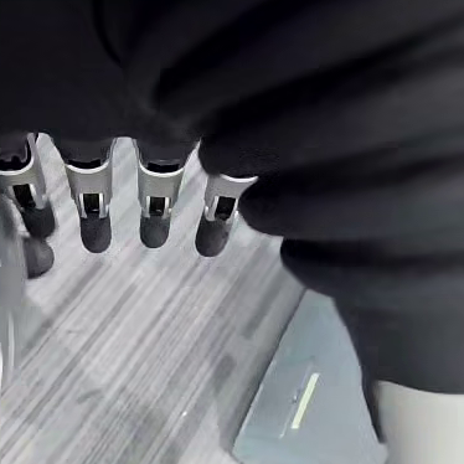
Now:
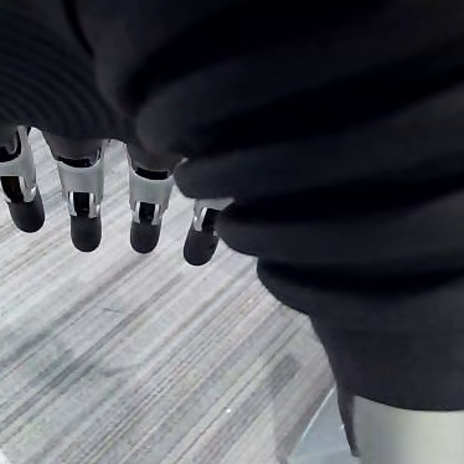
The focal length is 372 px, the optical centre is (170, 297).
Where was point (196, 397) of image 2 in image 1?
[158, 407]
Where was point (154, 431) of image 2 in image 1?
[127, 444]
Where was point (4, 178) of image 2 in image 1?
on the gripper
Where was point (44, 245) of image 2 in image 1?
out of view
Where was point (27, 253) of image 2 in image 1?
out of view
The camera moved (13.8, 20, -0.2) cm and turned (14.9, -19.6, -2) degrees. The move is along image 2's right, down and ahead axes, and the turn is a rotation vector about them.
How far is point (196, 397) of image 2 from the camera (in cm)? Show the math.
In image 1: (158, 407)
Lens distortion: small
With the camera's turn undone = (158, 407) rotated by (-14.9, 19.6, 2) degrees = (290, 536)
Shift in y = 536 − 397 = 139 px
Pixels from centre = 536 − 297 = 239 px
Depth = (focal length × move down − pixels from centre × move ahead) ÷ shift = (372 × 20 − 239 × (-0.2)) ÷ 139 = (7440 − (-47.8)) ÷ 139 = 7487.8 ÷ 139 = 53.9 cm
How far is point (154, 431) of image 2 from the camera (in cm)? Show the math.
In image 1: (127, 444)
Lens distortion: small
With the camera's turn undone = (127, 444) rotated by (-14.9, 19.6, 2) degrees = (252, 577)
Shift in y = 577 − 431 = 146 px
Pixels from centre = 577 − 297 = 280 px
Depth = (focal length × move down − pixels from centre × move ahead) ÷ shift = (372 × 20 − 280 × (-0.2)) ÷ 146 = (7440 − (-56)) ÷ 146 = 7496 ÷ 146 = 51.3 cm
